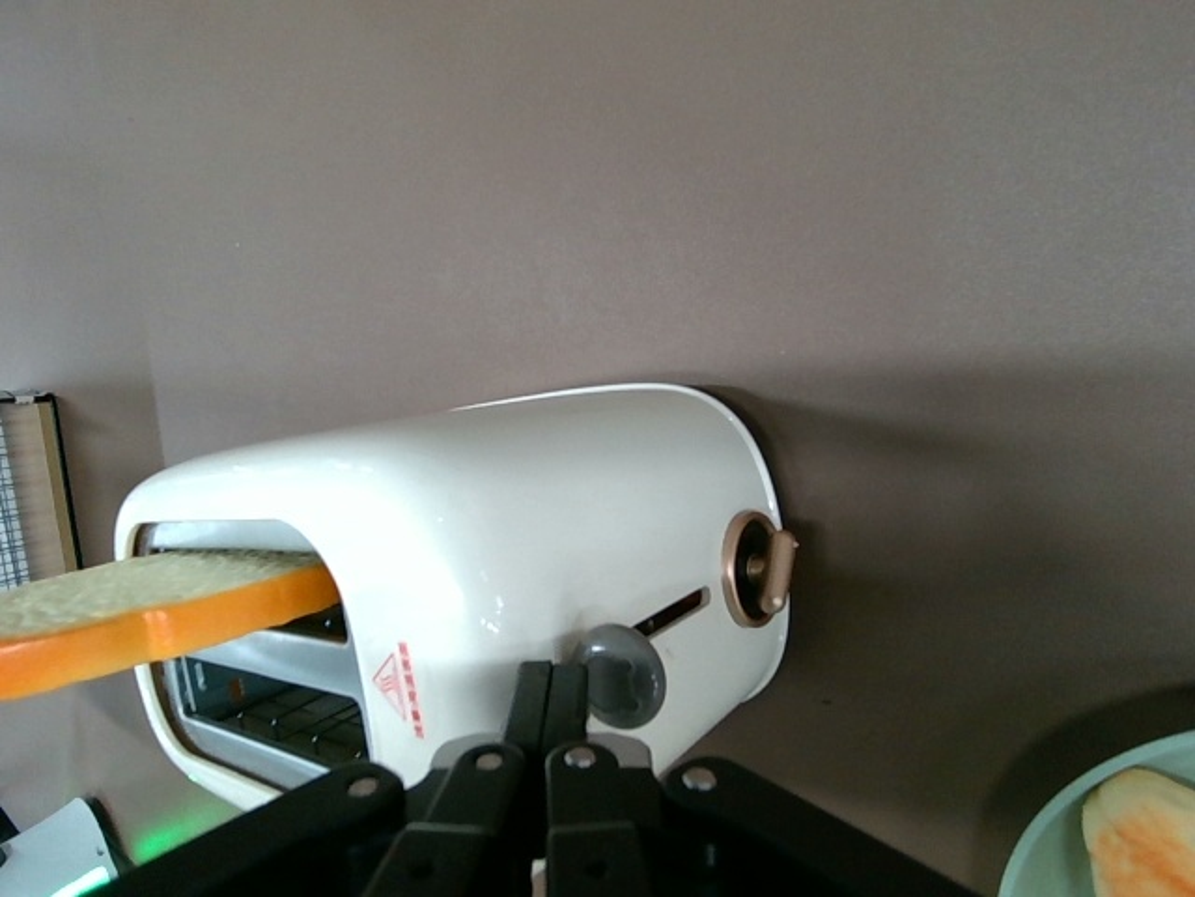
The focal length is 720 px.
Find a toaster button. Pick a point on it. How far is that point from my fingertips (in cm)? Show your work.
Where the fingertips would meet: pixel (560, 697), depth: about 15.5 cm
Toaster button: pixel (617, 675), depth: about 16.3 cm
Ahead = object depth - fingertip depth = 16.3 - 15.5 = 0.8 cm
Right of the fingertips: about 1.2 cm
Down from the fingertips: about -0.2 cm
Straight-line distance = sqrt(ahead^2 + right^2 + down^2) = sqrt(0.8^2 + 1.2^2 + (-0.2)^2) = 1.5 cm
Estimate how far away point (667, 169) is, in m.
0.294
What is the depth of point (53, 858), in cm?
100.4
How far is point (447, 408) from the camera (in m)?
0.395
